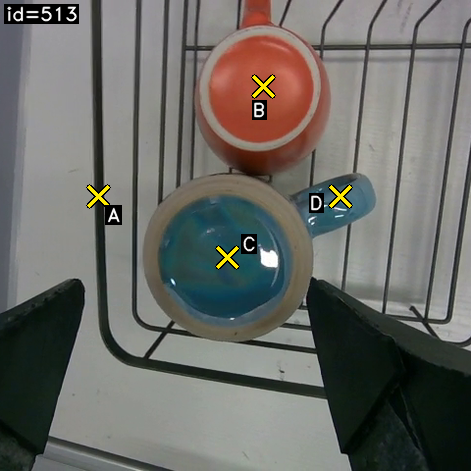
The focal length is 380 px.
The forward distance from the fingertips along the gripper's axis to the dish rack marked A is 0.083 m.
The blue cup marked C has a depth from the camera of 0.181 m.
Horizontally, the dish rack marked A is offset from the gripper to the left.
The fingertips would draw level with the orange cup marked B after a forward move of 0.091 m.
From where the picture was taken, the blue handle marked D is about 0.190 m away.
